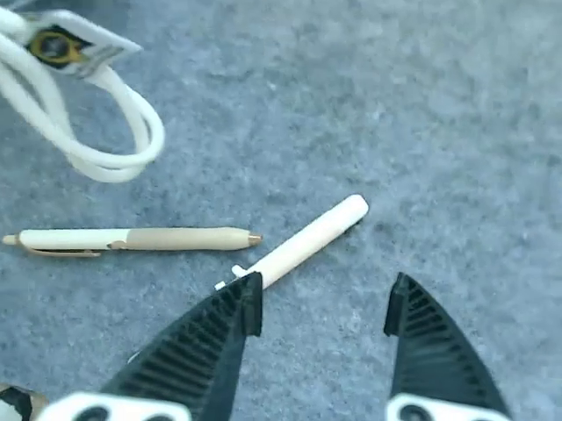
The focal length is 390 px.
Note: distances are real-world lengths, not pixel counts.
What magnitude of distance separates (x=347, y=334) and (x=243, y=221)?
72mm

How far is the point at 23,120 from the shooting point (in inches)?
8.78

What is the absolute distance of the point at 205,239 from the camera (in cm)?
19.1

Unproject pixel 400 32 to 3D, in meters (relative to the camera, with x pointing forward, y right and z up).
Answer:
(0.184, 0.051, 0.083)

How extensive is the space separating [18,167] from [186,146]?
0.102 m

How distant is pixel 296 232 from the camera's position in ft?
0.617

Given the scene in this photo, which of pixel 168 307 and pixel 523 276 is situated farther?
pixel 168 307

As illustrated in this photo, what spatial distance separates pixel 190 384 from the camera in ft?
0.271

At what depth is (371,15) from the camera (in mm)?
187

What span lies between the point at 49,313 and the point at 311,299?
14.3 centimetres

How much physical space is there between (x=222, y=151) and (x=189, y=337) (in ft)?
0.390

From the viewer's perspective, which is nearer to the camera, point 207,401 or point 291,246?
point 207,401

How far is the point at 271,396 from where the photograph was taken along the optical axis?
0.187 metres

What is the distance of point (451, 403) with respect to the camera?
77 mm

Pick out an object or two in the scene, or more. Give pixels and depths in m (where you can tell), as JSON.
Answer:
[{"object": "small tag", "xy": [66, 40]}, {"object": "beige pen", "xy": [133, 239], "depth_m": 0.197}, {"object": "pale pen", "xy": [302, 241], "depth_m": 0.178}]

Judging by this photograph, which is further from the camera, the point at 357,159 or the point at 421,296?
the point at 357,159

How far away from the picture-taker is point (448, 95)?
17.8 cm

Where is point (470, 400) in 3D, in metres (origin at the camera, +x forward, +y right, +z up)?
(0.078, 0.035, -0.037)
